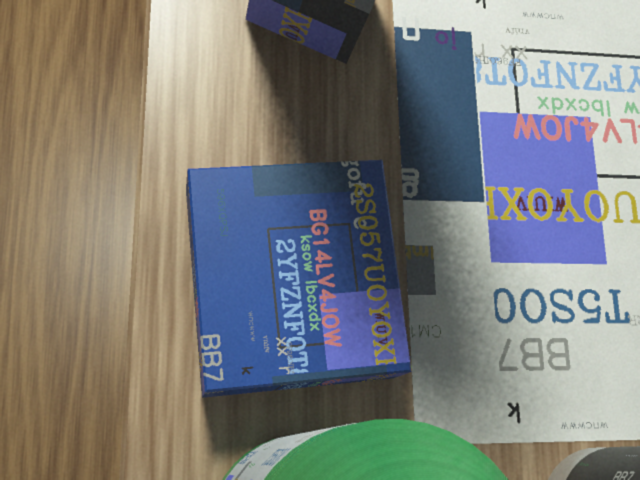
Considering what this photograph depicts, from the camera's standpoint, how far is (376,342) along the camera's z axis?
0.965 ft

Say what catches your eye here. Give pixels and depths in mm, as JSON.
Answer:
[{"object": "box", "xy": [294, 276], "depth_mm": 295}]

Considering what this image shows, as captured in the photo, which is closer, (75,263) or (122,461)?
(122,461)

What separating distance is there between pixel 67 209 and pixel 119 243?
0.252 ft

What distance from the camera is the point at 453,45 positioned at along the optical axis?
36.0cm

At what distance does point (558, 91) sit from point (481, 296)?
0.329 feet

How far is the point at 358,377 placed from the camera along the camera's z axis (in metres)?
0.292

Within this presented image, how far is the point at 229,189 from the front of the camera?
0.299 metres

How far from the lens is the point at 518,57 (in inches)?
14.35

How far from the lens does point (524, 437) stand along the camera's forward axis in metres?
0.322

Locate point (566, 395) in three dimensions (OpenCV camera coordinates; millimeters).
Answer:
(97, 61, 329)

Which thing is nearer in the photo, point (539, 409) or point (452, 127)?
point (539, 409)

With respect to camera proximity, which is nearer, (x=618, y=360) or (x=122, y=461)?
(x=122, y=461)

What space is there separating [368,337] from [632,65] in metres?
0.185

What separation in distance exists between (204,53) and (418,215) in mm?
109

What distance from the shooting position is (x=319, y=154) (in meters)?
0.337

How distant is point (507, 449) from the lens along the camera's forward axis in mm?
320

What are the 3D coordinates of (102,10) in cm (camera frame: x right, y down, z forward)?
(-28.9, -30.5, 111.2)
